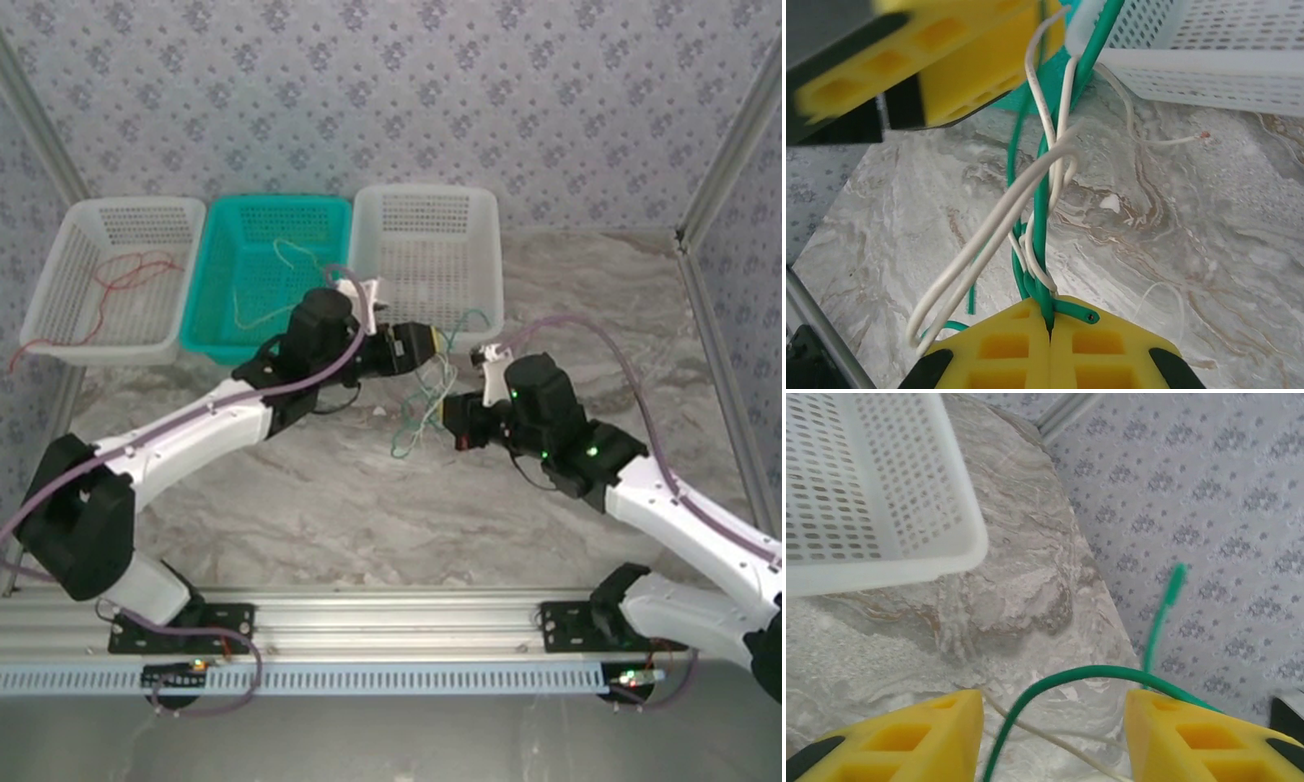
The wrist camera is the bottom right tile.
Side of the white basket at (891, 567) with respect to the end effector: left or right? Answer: left
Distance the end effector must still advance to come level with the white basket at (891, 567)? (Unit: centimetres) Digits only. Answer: 11.9
